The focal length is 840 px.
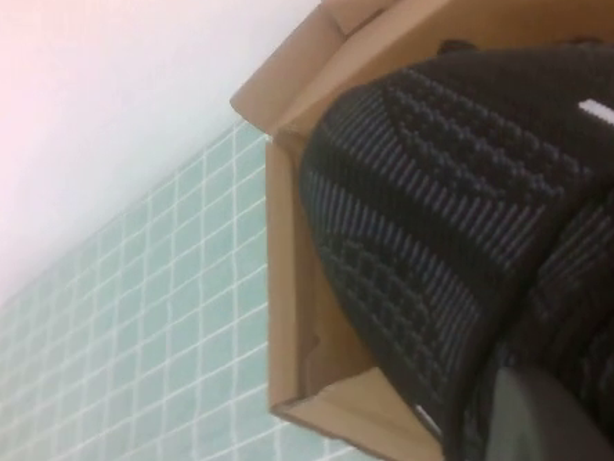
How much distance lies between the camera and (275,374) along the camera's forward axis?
0.474 meters

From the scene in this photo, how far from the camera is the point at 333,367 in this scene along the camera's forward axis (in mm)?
489

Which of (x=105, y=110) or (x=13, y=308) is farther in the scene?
(x=13, y=308)

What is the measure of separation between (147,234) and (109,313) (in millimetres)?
108

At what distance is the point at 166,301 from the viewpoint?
91.1 centimetres

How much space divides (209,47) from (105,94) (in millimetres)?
114

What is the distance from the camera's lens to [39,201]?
90.4cm

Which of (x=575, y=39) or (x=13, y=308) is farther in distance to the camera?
(x=13, y=308)

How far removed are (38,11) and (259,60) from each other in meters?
0.200

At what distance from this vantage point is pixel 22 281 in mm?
1001

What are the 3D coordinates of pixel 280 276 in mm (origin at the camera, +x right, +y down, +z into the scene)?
(-16, 28, 514)

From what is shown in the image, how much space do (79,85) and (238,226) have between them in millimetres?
209

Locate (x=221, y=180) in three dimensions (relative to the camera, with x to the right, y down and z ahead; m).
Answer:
(-0.093, -0.055, 0.918)

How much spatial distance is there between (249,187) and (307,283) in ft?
1.234

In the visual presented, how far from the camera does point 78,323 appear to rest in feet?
3.336

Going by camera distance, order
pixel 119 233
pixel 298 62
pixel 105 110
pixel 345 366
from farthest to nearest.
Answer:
pixel 119 233 > pixel 105 110 > pixel 298 62 > pixel 345 366

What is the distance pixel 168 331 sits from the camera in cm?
88.1

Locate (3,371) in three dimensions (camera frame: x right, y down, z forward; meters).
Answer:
(-0.372, 0.173, 1.004)

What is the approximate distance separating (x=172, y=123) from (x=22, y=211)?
0.211 metres

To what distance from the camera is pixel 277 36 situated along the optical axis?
76.9 cm

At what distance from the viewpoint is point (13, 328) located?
1.024 m

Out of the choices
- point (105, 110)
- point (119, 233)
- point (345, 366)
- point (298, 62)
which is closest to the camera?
point (345, 366)
